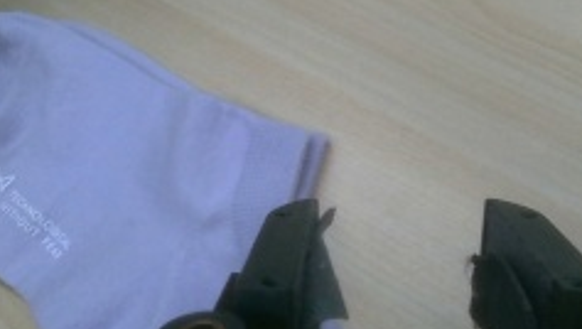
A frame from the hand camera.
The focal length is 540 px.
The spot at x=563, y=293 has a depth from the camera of 60 millimeters.
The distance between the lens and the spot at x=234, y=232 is 164 millimeters.
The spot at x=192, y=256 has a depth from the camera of 165 millimeters.
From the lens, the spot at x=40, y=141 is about 207 millimeters away.
